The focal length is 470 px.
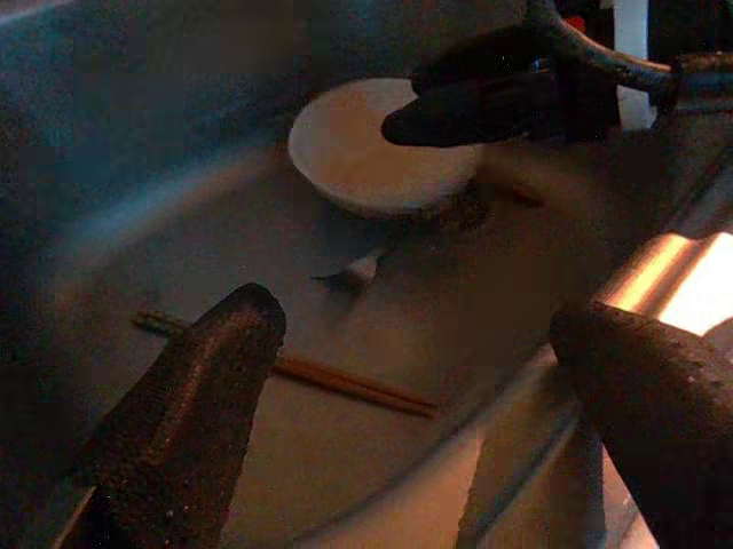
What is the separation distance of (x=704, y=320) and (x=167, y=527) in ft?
0.412

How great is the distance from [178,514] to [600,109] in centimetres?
18.1

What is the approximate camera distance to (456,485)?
0.095 meters

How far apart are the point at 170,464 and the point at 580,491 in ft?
0.254

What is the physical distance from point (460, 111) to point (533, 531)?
0.544 ft

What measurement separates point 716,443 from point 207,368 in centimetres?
7.2

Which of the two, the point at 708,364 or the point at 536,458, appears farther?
the point at 536,458

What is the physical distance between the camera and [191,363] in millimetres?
71

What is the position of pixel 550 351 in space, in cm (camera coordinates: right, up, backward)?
(4.2, -1.7, -10.9)

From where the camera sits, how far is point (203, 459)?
0.068m

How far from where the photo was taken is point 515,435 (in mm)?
99

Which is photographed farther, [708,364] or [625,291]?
[625,291]

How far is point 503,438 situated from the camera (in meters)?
0.099

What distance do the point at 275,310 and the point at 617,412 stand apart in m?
0.068

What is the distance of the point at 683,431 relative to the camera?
66 millimetres

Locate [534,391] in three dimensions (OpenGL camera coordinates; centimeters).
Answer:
(3.7, -2.5, -10.4)

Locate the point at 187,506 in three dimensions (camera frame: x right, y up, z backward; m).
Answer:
(-0.025, -0.032, -0.064)

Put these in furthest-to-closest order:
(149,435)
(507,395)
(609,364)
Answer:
(507,395) > (609,364) > (149,435)

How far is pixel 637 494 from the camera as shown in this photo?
73 mm

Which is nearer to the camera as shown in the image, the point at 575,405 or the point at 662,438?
the point at 662,438

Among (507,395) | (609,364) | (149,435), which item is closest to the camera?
(149,435)

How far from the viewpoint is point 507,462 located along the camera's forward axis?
96mm

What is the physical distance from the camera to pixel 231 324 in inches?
3.28
